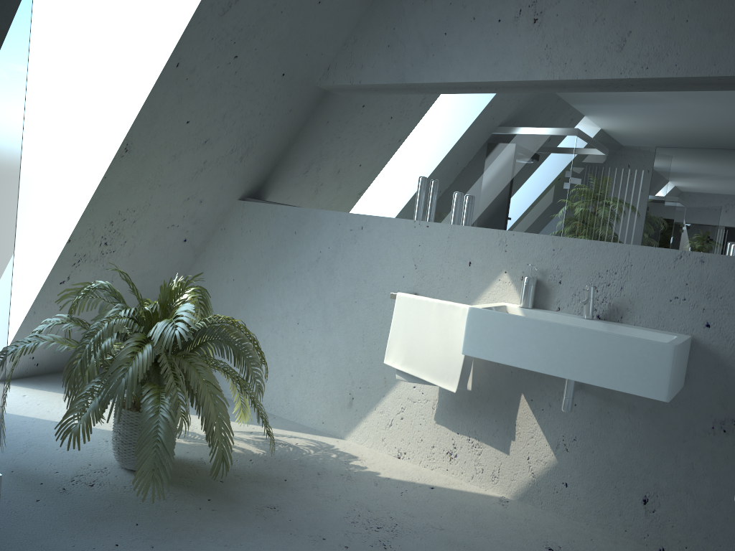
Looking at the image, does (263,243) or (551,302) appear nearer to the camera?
(551,302)

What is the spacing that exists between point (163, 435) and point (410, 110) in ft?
6.71

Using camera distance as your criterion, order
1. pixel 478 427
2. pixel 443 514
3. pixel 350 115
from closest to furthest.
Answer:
pixel 443 514 < pixel 478 427 < pixel 350 115

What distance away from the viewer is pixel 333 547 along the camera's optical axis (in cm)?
231

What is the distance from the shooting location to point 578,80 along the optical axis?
9.16 ft

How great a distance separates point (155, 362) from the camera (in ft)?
8.87

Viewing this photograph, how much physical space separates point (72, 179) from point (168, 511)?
1785 mm

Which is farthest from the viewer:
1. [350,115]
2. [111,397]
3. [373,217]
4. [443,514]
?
[350,115]

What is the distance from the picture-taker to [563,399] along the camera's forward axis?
8.65ft

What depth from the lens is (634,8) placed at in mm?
2646

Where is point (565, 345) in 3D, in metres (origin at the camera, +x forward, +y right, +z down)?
(2.41, 0.75, 0.26)

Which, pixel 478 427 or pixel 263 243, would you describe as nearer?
pixel 478 427

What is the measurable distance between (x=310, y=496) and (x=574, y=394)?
119 cm

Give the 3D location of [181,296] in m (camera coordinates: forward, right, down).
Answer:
(2.95, -0.86, 0.10)

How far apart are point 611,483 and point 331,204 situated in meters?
2.03

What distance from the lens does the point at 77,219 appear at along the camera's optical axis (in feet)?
10.6

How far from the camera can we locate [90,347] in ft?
7.83

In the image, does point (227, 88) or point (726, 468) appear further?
point (227, 88)

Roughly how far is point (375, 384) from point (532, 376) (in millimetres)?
859

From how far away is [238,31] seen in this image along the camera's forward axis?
2971 millimetres

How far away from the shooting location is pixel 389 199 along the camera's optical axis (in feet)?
11.3

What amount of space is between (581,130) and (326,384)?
1.86 m

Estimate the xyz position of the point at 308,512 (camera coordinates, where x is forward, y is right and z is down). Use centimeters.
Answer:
(257, -24, 96)
